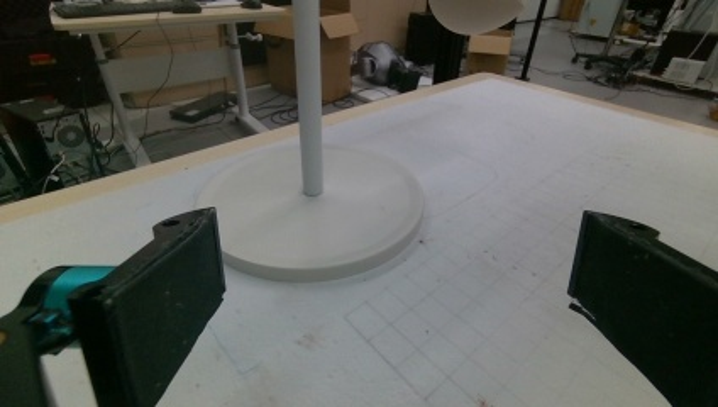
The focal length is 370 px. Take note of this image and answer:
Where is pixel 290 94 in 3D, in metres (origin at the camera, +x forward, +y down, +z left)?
(2.555, -0.761, 0.479)

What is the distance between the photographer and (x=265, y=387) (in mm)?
206

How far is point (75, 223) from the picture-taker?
0.323 m

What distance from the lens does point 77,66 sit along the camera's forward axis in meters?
2.095

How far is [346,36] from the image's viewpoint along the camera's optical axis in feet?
7.736

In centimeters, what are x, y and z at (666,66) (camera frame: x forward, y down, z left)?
(300.9, -112.7, -253.3)

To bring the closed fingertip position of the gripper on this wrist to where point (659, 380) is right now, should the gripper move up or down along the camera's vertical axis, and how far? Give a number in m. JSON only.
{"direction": "down", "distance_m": 0.019}

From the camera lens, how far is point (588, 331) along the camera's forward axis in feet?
0.797

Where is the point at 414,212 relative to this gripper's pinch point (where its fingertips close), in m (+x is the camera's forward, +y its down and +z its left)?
(0.216, 0.001, -0.039)

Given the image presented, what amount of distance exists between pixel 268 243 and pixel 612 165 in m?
0.412

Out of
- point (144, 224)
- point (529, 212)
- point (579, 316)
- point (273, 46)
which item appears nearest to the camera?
point (579, 316)

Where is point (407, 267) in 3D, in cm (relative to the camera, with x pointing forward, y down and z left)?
(28.8, 5.0, -3.8)

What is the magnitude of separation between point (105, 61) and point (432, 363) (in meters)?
1.989

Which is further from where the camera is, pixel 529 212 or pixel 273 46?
pixel 273 46

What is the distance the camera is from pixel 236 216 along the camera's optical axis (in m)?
0.320

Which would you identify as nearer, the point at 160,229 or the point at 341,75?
the point at 160,229

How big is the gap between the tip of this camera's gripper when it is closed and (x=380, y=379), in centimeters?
13.6

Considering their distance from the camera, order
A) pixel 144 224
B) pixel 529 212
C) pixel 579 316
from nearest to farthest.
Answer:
pixel 579 316, pixel 144 224, pixel 529 212

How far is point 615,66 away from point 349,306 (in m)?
4.056

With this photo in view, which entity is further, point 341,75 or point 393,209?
point 341,75

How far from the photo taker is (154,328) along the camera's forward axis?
0.067 meters

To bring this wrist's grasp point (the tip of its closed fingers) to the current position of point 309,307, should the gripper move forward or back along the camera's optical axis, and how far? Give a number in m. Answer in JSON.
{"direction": "forward", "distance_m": 0.140}

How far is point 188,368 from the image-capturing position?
0.702 ft

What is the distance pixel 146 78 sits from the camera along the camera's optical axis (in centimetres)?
180.3

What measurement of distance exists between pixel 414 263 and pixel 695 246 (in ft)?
0.824

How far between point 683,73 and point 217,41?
11.577ft

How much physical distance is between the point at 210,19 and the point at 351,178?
1.385 m
